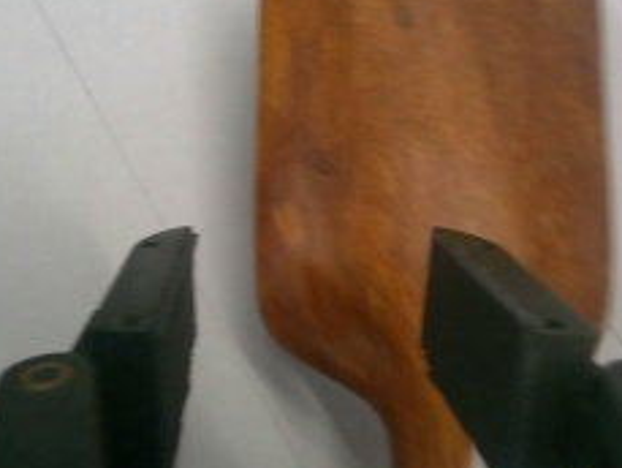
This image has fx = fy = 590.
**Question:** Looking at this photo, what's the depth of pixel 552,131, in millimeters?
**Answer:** It's roughly 137 mm from the lens.

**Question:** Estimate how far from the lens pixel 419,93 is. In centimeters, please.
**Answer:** That's 13.5 cm.

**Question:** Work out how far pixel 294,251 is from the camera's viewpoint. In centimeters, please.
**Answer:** The camera is 13.1 cm from pixel 294,251.

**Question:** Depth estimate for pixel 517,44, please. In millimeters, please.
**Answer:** It's roughly 140 mm from the lens.

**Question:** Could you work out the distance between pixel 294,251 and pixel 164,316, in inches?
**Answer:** Around 2.3 in, point to point.

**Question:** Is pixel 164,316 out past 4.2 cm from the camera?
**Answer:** Yes.

